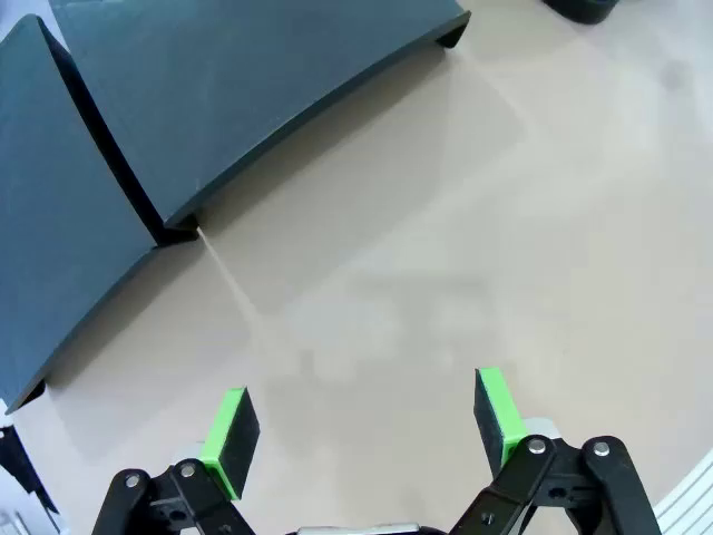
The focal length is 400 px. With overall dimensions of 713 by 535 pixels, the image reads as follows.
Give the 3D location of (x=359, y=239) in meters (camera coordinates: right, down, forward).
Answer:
(0.000, -0.022, 0.253)

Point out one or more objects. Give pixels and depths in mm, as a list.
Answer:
- matte-black stand (280, 90): 200 mm

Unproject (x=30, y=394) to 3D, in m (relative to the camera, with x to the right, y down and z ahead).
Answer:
(-0.276, 0.101, 0.247)

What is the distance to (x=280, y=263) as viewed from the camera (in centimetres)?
26.0

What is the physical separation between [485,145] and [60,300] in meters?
0.294

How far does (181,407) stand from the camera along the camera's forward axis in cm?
26.1

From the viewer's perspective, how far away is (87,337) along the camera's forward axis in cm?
28.0

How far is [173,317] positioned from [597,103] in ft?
1.121

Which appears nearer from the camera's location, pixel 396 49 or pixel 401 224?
pixel 396 49

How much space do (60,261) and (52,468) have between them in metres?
0.236

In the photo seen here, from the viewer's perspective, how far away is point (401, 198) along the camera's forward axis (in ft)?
0.826

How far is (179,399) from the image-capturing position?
26.2cm

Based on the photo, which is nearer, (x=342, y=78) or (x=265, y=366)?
(x=342, y=78)

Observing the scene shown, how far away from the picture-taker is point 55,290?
210mm

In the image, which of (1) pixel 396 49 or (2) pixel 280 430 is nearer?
(1) pixel 396 49

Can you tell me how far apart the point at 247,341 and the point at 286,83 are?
0.533 feet

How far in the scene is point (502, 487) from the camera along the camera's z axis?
8.2 centimetres

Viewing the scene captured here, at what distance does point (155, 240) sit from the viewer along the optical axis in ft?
0.687
